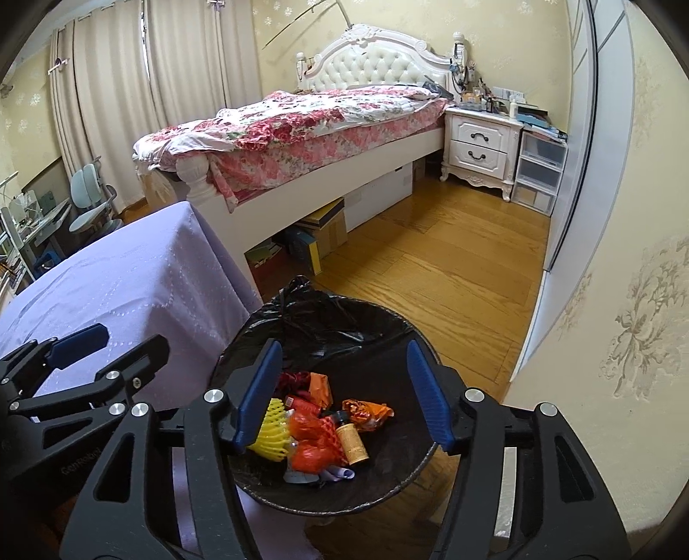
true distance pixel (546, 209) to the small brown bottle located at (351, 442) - 1.823 meters
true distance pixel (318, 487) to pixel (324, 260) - 0.992 meters
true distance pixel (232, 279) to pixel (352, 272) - 0.681 meters
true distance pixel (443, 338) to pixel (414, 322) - 0.116 meters
